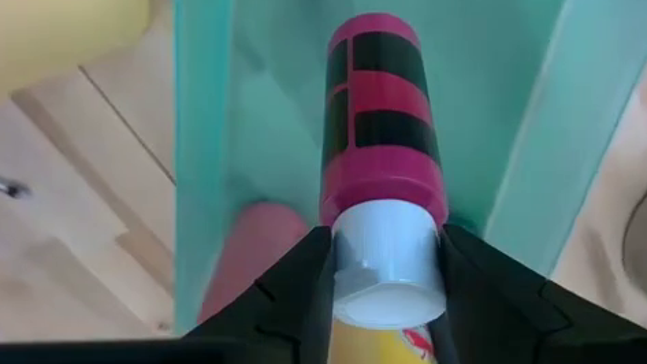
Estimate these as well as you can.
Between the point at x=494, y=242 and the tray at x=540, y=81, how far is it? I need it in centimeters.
10.9 cm
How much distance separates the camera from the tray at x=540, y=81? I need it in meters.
0.240 m
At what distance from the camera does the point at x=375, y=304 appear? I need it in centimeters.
9.7 cm
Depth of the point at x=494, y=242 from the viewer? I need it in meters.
0.289 m
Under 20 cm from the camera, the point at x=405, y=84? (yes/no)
yes
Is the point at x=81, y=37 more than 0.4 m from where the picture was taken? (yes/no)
no
